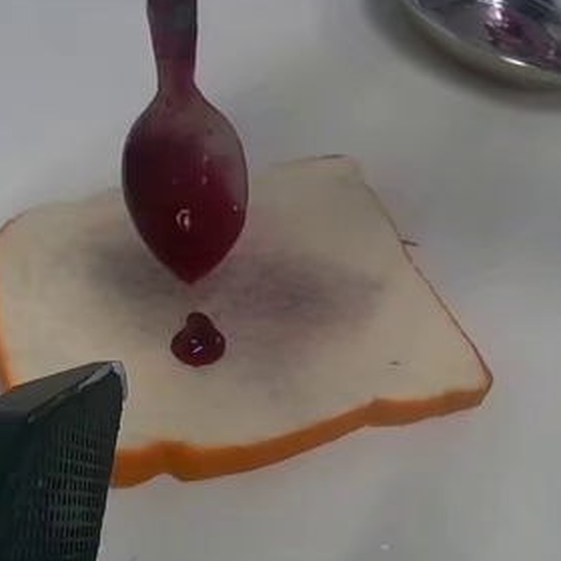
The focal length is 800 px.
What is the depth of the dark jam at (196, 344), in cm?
23.3
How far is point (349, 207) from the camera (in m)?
0.28
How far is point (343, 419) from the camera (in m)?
0.22
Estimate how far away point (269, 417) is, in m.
0.21
